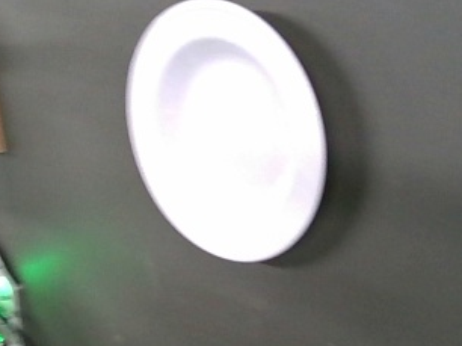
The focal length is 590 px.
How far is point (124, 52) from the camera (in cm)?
58.0
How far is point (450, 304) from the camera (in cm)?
42.1
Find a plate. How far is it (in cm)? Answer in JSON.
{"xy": [224, 130], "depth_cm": 50.7}
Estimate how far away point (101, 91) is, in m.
0.62
